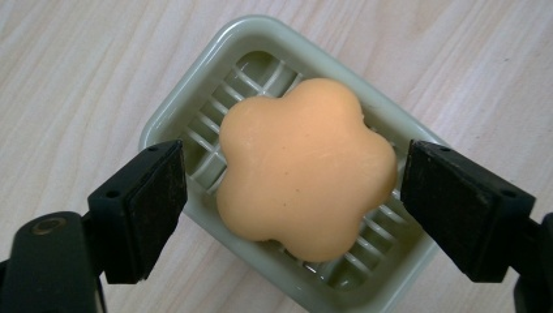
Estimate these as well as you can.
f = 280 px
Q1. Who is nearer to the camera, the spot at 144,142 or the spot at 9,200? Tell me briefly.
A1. Should be the spot at 144,142.

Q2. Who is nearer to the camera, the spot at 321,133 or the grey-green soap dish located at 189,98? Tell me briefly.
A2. Should be the spot at 321,133.

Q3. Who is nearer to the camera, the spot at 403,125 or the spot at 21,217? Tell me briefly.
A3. Should be the spot at 403,125.

